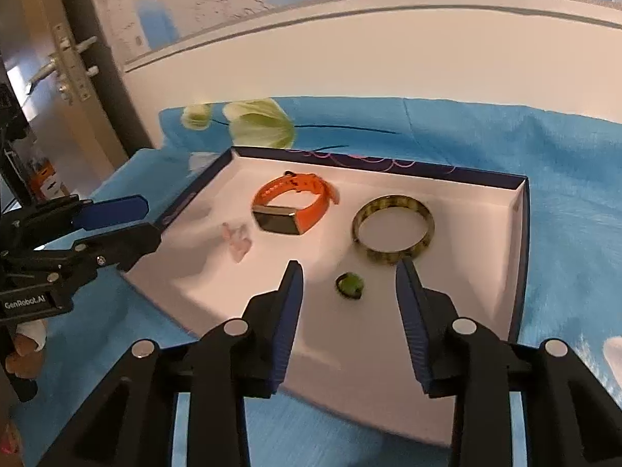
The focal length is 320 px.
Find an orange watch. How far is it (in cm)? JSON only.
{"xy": [273, 219], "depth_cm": 24.4}
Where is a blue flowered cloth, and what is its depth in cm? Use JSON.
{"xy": [601, 270], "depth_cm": 16.1}
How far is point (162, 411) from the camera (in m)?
0.05
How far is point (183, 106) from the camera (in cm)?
48.8
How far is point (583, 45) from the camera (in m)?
0.19
